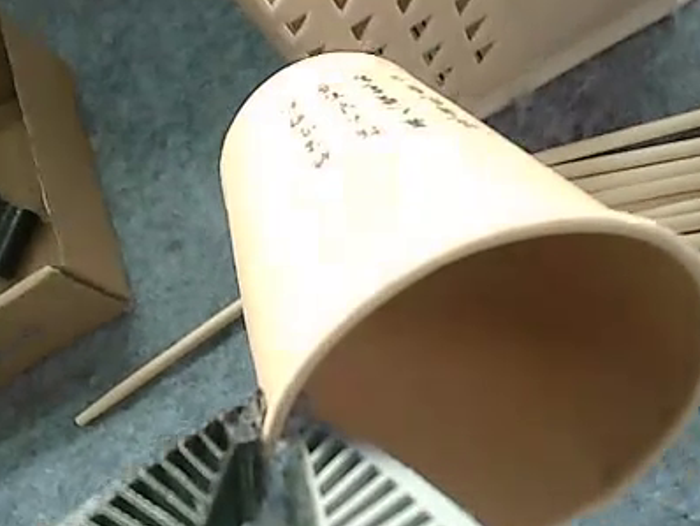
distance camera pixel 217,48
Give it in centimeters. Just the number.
37.5

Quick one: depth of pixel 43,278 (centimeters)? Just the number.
30.3

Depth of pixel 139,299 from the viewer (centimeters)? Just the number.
34.8

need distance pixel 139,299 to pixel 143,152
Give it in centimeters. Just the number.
7.4

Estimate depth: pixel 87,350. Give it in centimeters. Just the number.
35.0

